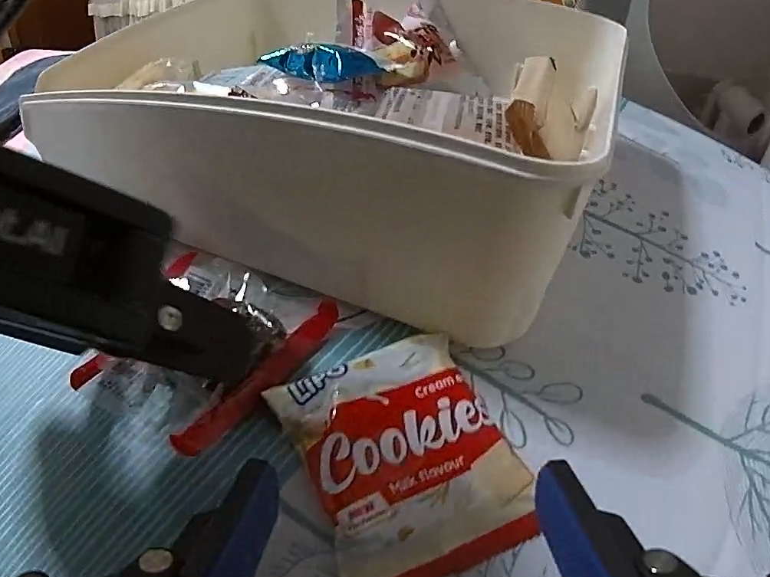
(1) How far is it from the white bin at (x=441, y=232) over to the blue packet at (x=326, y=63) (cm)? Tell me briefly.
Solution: roughly 16.9 cm
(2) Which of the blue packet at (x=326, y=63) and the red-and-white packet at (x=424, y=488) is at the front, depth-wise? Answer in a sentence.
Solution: The red-and-white packet is nearer the lens.
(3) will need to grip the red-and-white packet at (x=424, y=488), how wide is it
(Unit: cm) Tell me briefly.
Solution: Around 5.8 cm across.
